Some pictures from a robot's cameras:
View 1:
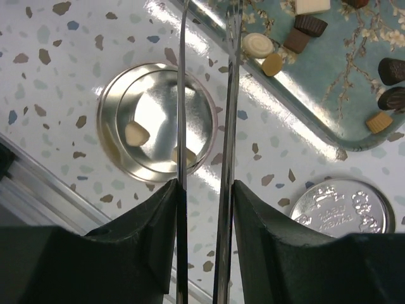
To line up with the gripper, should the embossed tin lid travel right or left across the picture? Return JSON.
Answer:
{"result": "left"}
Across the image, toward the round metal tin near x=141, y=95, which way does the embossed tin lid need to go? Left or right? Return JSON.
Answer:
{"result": "left"}
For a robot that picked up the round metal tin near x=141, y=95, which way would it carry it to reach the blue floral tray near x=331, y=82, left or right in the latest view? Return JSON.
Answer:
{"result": "right"}
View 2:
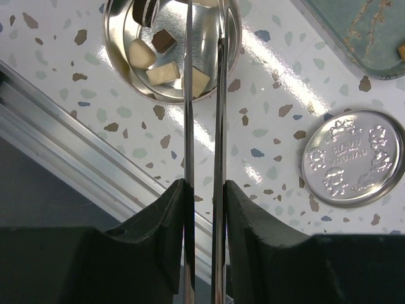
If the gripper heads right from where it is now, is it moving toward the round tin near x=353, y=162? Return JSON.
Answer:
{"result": true}
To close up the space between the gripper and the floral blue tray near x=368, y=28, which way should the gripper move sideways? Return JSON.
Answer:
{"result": "right"}
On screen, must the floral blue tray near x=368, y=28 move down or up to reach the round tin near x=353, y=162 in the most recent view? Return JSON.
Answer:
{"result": "down"}
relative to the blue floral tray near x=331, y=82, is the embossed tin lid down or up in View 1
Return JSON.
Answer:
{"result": "down"}
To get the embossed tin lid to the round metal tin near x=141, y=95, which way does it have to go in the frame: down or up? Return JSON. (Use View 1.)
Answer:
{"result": "up"}
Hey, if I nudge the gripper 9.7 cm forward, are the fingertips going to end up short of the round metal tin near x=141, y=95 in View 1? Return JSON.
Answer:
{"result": true}
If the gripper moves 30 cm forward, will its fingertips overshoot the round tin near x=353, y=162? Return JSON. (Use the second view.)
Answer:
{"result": true}
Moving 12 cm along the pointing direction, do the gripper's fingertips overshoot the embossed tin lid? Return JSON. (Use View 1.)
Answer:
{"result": true}
